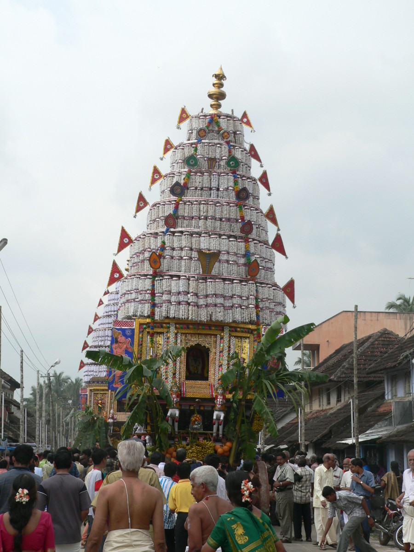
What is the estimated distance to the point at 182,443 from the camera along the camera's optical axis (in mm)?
26812

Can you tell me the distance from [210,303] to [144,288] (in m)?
2.79

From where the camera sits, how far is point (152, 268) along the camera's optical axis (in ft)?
96.6

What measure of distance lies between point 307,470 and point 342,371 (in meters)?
16.7

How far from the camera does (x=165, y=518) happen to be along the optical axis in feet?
33.0

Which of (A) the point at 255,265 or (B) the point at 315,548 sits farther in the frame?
(A) the point at 255,265

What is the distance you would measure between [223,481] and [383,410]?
18.0 m

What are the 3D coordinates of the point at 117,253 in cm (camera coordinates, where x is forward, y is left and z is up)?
(3519, 420, 107)

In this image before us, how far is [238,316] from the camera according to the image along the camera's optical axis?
29.3 meters

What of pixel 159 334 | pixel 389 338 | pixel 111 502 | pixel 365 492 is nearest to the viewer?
pixel 111 502

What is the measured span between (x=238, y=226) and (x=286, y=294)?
4088 mm

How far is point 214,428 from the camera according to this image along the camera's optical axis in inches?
1070

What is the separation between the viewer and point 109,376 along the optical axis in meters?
29.3

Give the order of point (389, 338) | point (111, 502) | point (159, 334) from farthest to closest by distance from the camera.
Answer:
point (389, 338), point (159, 334), point (111, 502)

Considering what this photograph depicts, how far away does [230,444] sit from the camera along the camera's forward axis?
2497 centimetres

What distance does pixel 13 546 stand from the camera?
19.5ft

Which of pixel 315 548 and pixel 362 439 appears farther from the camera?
pixel 362 439

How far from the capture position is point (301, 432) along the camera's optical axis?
33.3 meters

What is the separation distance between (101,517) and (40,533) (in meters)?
0.50

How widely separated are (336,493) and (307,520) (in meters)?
5.75

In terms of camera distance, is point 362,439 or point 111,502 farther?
point 362,439

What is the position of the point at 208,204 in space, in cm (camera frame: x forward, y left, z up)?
(3116, -7, 299)

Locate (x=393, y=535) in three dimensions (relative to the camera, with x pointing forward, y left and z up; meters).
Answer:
(15.09, -3.75, -5.22)
